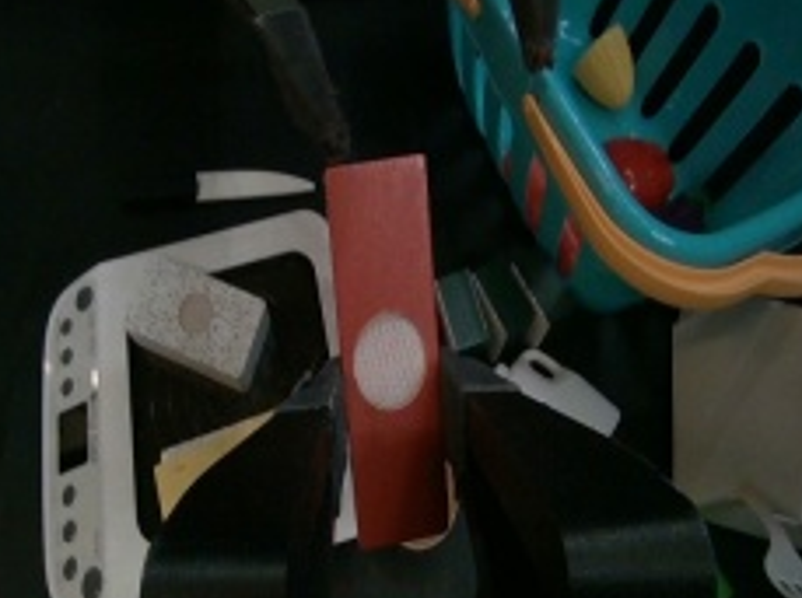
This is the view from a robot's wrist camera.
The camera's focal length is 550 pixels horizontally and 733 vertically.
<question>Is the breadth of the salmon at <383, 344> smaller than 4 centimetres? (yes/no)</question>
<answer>yes</answer>
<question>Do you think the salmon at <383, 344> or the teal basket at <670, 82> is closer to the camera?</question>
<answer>The salmon, I think.</answer>
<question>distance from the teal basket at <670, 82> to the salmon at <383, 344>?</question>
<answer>Looks like 335 millimetres.</answer>
